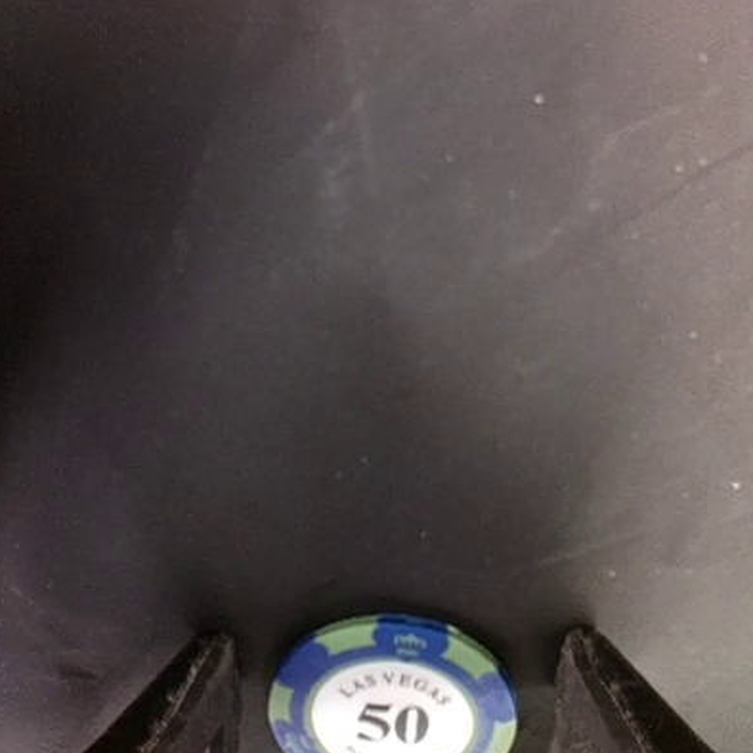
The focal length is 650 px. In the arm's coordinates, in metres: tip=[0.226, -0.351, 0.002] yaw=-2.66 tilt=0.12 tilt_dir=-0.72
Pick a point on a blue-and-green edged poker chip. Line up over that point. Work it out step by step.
Blue-and-green edged poker chip: at (392, 713)
Going straight down, the gripper lands at: (397, 667)
Gap right in the picture ≈ 0.000 m
Gap up in the picture ≈ 0.000 m
Picture right, in the arm's axes = (cos(yaw), sin(yaw)) = (cos(-2.66), sin(-2.66)) = (-0.886, -0.463)
Picture up, in the arm's axes = (-sin(yaw), cos(yaw)) = (0.463, -0.886)
Move = gap right * picture right + gap up * picture up = 0.000 * (-0.886, -0.463) + 0.000 * (0.463, -0.886) = (0.000, 0.000) m
Target = tip + move = (0.226, -0.351) + (0.000, 0.000) = (0.226, -0.351) m
Distance to move = sqrt(0.000^2 + 0.000^2) = 0.000 m
Lined up already (within 0.02 m)? 0.000 < 0.02, so yes
